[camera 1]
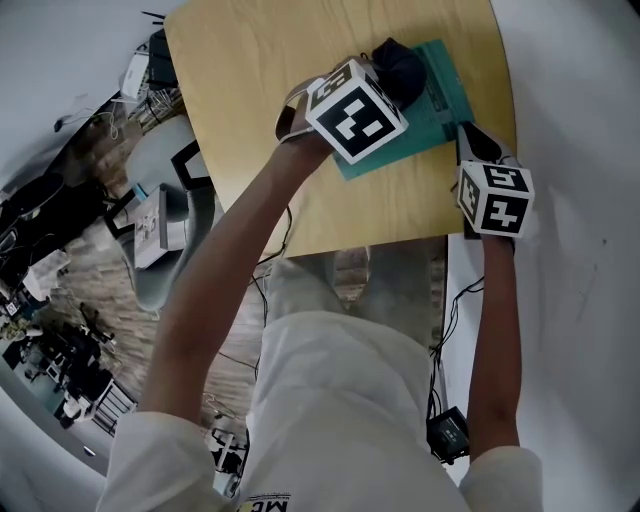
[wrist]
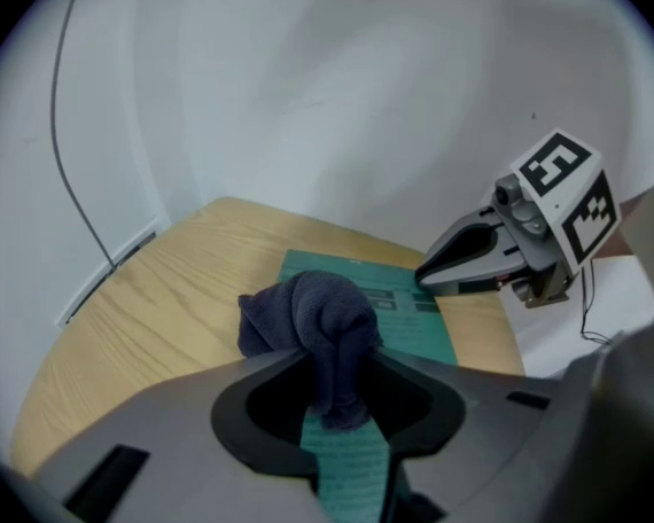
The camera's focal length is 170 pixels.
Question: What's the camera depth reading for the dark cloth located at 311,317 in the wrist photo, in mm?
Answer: Close to 96 mm.

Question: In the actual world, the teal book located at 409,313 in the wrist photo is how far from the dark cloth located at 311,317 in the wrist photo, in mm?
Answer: Straight line: 109 mm.

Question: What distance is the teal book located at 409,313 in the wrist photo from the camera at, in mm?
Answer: Somewhere near 155 mm.

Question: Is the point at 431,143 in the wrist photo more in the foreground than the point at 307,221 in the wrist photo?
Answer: Yep

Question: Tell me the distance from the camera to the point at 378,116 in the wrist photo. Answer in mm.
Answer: 189 mm, roughly.

